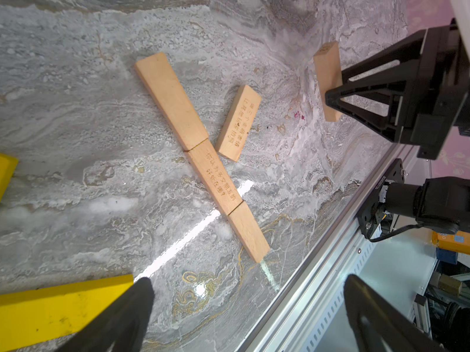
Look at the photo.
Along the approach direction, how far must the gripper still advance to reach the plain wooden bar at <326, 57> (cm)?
About 15.5cm
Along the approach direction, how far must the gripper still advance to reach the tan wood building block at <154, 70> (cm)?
About 11.4cm
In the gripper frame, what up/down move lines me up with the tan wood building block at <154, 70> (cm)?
8.5cm up
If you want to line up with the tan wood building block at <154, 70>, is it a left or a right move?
Left
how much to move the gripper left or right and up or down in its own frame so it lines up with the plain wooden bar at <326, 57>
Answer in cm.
7.5cm to the right, then 9.5cm up
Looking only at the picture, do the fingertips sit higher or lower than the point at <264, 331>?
Higher
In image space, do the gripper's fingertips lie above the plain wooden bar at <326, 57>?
No
